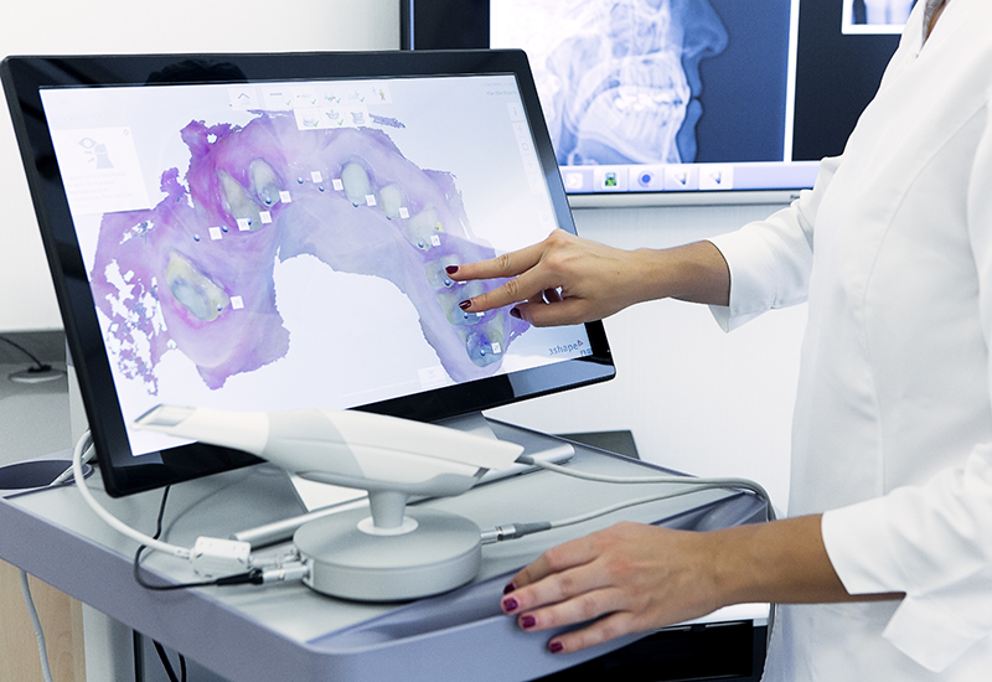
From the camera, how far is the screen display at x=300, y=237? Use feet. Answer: 4.3ft
